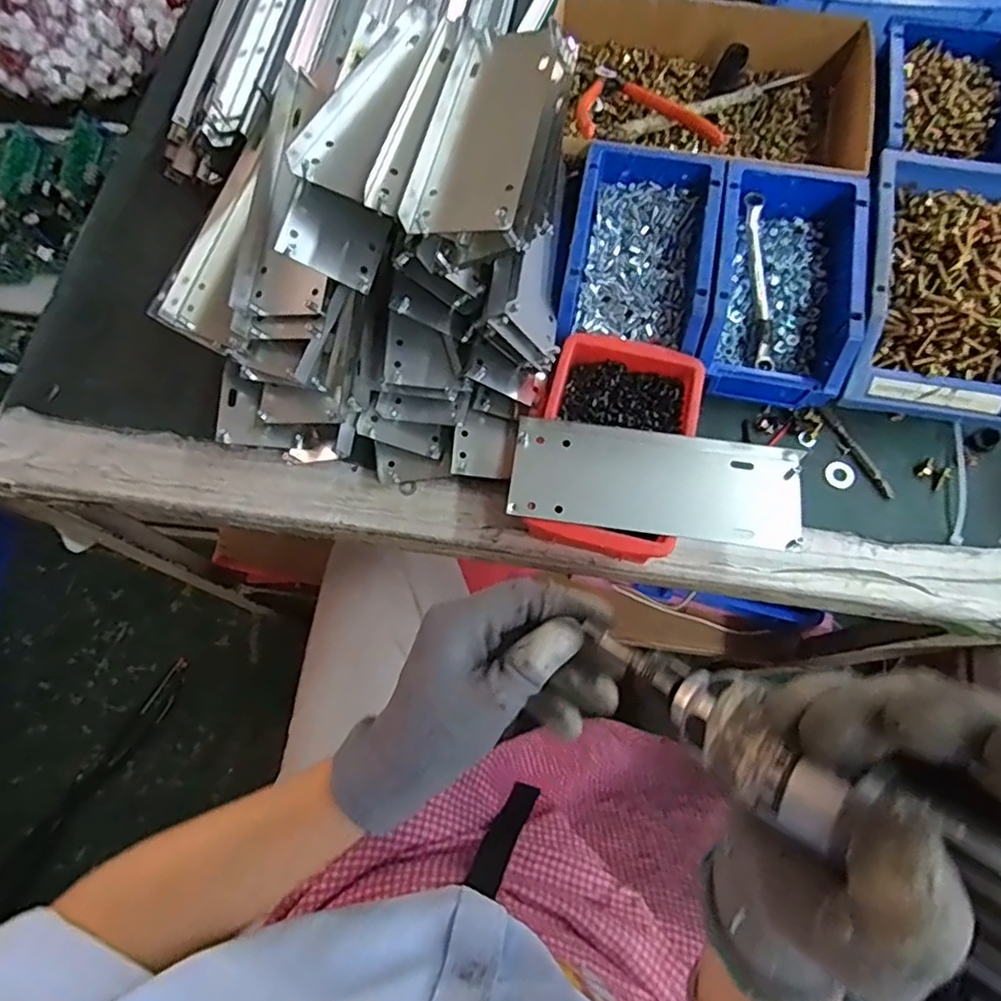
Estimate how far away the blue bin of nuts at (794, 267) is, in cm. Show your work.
Endpoints: (806, 171), (772, 405)
Real span ~ 17.4 cm
Span in the image = sqrt((806 - 772)**2 + (405 - 171)**2) = 236 px
Focal length ~ 620 px
Distance = focal length * real span / span in the image = 620 * 17.4 / 236 = 45.7 cm
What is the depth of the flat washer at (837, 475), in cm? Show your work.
Endpoints: (823, 475), (855, 475)
Real span ~ 2.4 cm
Span in the image = 855 - 823 = 32 px
Distance = focal length * real span / span in the image = 620 * 2.4 / 32 = 46.5 cm
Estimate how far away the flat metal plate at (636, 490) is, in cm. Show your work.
Endpoints: (511, 466), (801, 502)
Real span ~ 18.5 cm
Span in the image = sqrt((801 - 511)**2 + (502 - 466)**2) = 292 px
Distance = focal length * real span / span in the image = 620 * 18.5 / 292 = 39.3 cm
